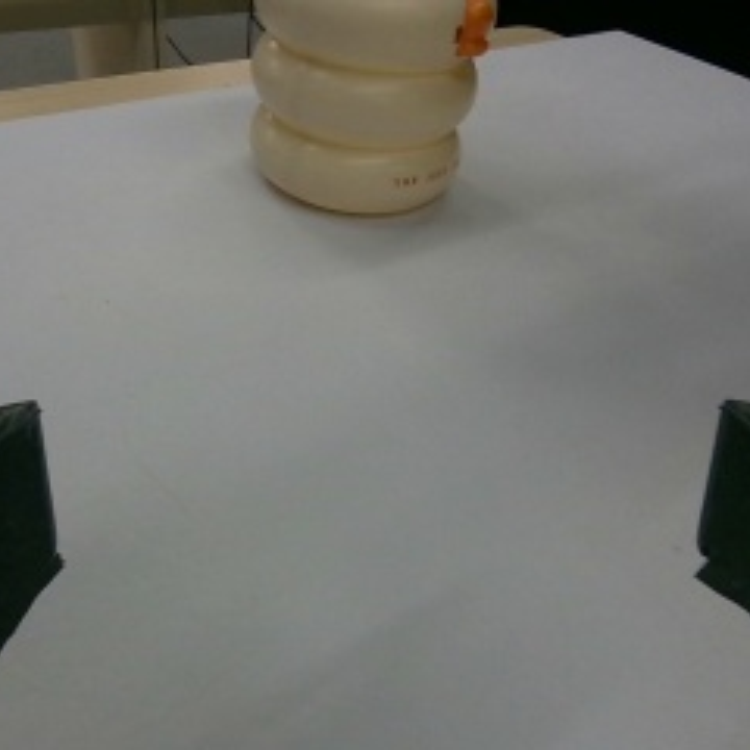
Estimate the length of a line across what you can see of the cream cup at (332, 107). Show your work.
Actual span ≈ 9.6 cm
Endpoints: (257, 107), (470, 107)
Span in the image = 470 − 257 = 213 px
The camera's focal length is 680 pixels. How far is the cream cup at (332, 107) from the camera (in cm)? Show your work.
Depth = focal length × actual span / span in the image = 680 × 9.6 / 213 = 30.6 cm
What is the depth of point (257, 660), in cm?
16.5
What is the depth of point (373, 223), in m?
0.320
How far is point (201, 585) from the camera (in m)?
0.178
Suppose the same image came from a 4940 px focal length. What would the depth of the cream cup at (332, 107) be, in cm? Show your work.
Depth = focal length × actual span / span in the image = 4940 × 9.6 / 213 = 222.6 cm
